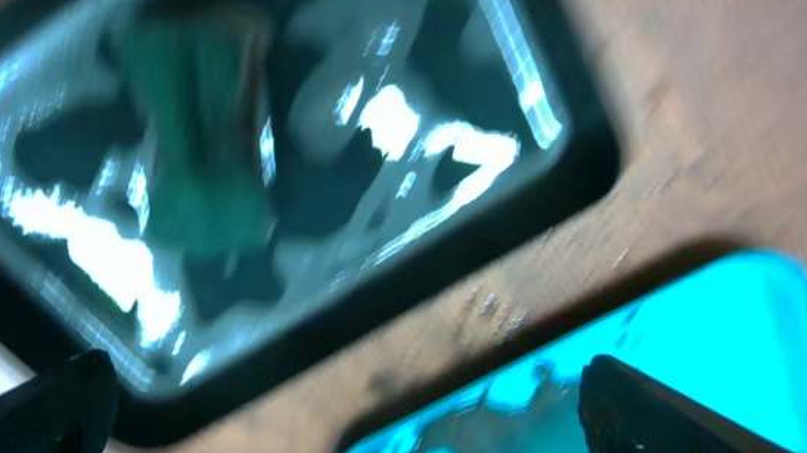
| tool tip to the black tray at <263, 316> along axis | 129 millimeters. |
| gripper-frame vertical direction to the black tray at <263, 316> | Down. |
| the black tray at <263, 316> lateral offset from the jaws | 44 millimeters left. |
